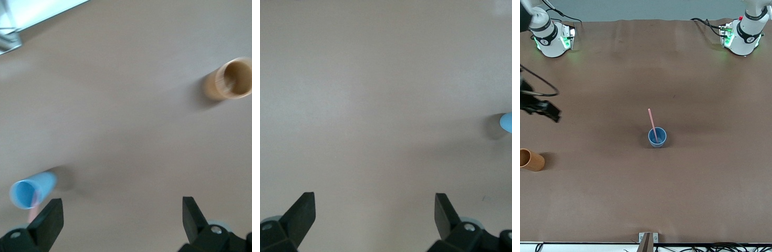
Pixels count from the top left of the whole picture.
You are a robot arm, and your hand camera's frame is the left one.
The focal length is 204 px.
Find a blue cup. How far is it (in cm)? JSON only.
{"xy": [31, 192], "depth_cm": 58.7}
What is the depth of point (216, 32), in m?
0.526
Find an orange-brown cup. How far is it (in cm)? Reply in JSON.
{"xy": [235, 78], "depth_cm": 50.9}
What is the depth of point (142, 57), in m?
0.554
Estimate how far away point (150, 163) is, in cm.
58.9
